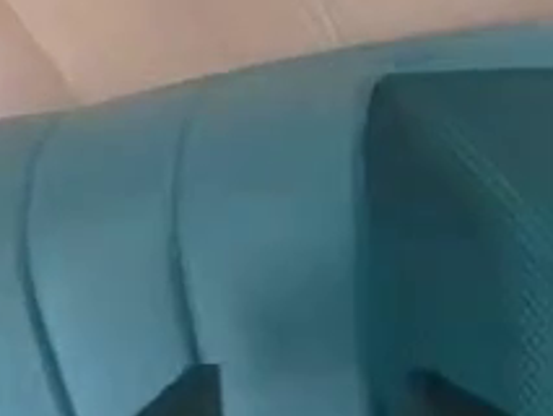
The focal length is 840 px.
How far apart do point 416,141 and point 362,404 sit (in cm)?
3.7

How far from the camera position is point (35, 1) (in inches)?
7.21

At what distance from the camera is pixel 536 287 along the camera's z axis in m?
0.118

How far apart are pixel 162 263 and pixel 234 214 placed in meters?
0.014

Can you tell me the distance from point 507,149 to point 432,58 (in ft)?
0.058

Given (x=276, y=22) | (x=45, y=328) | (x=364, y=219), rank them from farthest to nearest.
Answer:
(x=276, y=22) → (x=45, y=328) → (x=364, y=219)

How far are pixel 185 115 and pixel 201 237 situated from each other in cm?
2.0

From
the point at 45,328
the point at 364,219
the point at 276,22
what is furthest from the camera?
the point at 276,22

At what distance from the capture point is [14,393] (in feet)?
0.452

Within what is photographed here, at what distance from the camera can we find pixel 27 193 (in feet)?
0.439

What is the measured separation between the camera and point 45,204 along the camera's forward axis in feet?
0.429

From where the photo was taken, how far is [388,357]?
0.391 ft

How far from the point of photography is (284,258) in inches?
4.48

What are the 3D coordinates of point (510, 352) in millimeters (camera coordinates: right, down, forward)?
(33, 20, 120)

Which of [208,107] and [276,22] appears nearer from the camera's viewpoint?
[208,107]

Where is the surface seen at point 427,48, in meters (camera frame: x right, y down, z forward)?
(0.023, -0.024, 0.133)

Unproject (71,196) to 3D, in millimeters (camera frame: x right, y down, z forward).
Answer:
(-31, -2, 128)

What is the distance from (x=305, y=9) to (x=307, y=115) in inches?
1.79

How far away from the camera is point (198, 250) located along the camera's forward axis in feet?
0.389

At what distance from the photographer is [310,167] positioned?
11.4 cm
